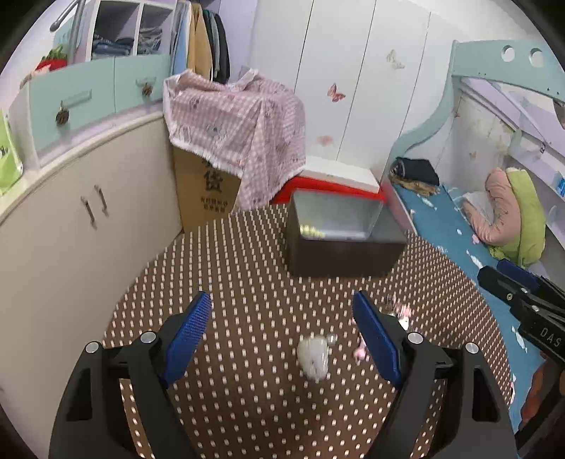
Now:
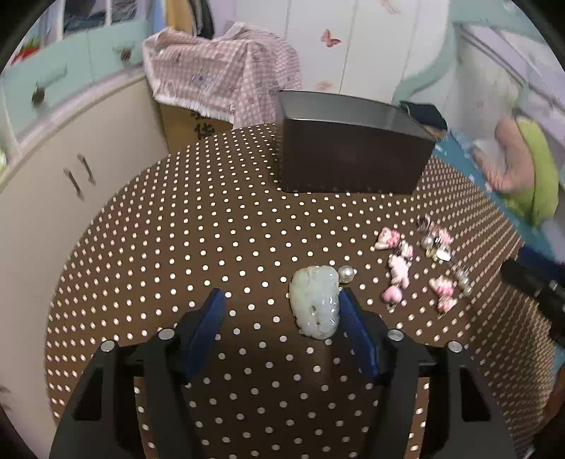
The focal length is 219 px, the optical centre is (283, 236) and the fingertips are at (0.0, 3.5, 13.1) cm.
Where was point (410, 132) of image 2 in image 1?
[386, 238]
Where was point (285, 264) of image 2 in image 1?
[292, 332]
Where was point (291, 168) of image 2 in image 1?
[297, 264]
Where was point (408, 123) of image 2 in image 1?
[388, 226]
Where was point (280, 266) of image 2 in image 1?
[288, 333]
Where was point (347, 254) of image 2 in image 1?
[332, 326]
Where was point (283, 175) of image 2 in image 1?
[292, 266]
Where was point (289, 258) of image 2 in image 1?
[293, 329]
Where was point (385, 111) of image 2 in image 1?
[372, 214]
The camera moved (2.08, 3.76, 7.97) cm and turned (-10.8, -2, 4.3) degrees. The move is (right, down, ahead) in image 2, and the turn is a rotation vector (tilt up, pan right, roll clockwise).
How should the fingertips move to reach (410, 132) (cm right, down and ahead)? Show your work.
Match in image 1: (386, 238)
Lens distortion: too large to triangulate
Depth ≈ 14.8 cm
Right of the camera ≈ 10.8 cm
Down from the camera ≈ -8.8 cm
From the fingertips = (right, down, depth) − fingertips = (10.8, -8.8, 14.8) − (0.0, 3.5, 13.1) = (10.8, -12.3, 1.7) cm
Between the fingers? no
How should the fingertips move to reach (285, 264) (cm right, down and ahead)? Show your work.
Match in image 1: (292, 332)
Lens distortion: too large to triangulate
Depth ≈ 14.5 cm
Right of the camera = (x − centre x) × depth / focal length = (285 − 283) × 14.5 / 219 = 0.1 cm
Down from the camera = (y − centre y) × depth / focal length = (264 − 236) × 14.5 / 219 = 1.9 cm
From the fingertips = (right, down, depth) − fingertips = (0.1, 1.9, 14.5) − (0.0, 3.5, 13.1) = (0.1, -1.6, 1.4) cm
Between the fingers? no
